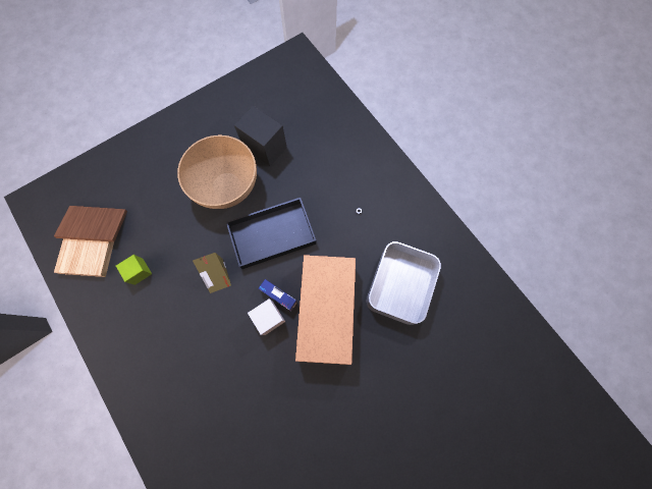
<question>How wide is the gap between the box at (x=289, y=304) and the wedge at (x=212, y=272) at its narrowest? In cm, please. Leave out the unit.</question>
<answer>7.0</answer>
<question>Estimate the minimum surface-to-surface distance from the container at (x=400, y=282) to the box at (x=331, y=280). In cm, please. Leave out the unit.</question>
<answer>3.3</answer>
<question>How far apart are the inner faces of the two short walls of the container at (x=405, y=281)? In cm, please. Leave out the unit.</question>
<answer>15.6</answer>
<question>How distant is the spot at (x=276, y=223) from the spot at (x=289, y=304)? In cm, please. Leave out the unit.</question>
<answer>20.6</answer>
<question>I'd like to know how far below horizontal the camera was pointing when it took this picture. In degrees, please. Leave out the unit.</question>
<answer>74</answer>
